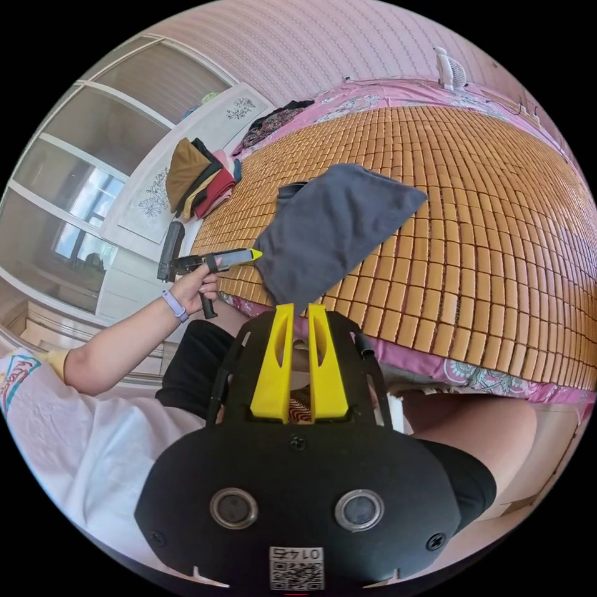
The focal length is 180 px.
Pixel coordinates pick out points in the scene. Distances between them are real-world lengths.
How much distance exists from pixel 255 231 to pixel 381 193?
0.352 metres

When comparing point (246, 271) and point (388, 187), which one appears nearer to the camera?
point (388, 187)

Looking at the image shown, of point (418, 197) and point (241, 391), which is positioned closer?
point (241, 391)

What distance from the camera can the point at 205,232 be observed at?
2.458ft

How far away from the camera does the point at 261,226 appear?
1.577ft

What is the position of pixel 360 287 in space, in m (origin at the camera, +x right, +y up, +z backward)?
(0.097, 0.017, -0.264)

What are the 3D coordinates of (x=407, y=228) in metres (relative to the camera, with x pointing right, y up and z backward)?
(0.183, 0.119, -0.249)

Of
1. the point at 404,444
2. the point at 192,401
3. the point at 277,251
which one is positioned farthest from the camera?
the point at 277,251

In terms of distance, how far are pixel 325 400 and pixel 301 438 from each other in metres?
0.019

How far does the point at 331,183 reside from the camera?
1.088 ft

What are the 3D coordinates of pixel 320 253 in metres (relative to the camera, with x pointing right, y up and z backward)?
(0.040, 0.082, -0.316)

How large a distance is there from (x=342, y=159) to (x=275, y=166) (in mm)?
319

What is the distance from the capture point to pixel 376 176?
29.1 cm

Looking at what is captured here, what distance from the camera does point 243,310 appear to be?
0.465 meters

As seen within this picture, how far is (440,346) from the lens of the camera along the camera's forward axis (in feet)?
0.590

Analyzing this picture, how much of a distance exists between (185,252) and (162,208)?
0.519 meters

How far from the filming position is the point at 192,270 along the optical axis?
0.296 metres

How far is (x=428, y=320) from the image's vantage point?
199 millimetres

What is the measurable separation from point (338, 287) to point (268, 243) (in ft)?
0.723

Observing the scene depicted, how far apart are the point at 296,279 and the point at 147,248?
1.219m

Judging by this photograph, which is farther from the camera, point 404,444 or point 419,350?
point 419,350

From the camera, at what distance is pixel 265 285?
1.251 ft

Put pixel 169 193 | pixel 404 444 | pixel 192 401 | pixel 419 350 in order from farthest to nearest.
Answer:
pixel 169 193 > pixel 192 401 > pixel 419 350 > pixel 404 444
